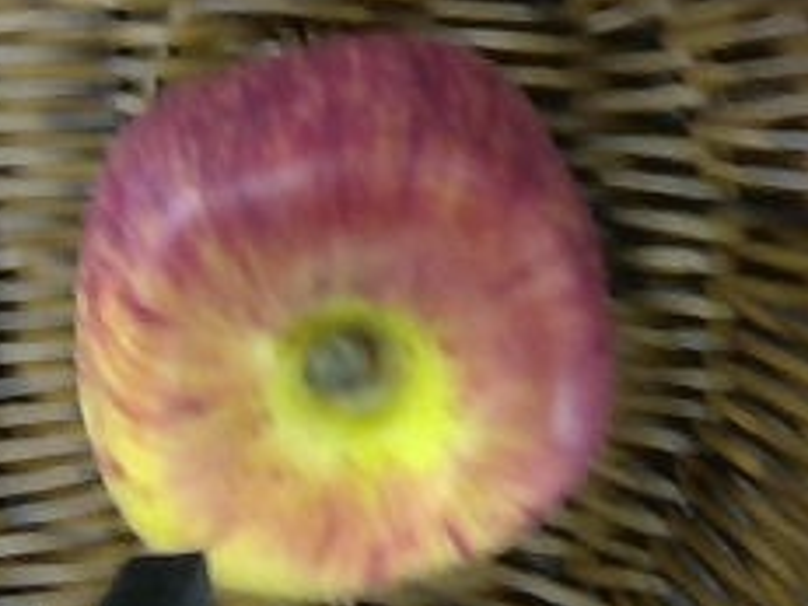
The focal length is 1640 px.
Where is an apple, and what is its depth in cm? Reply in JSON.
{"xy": [341, 299], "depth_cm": 20.3}
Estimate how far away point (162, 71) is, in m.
0.261
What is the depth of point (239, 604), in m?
0.275
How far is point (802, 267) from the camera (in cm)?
24.8
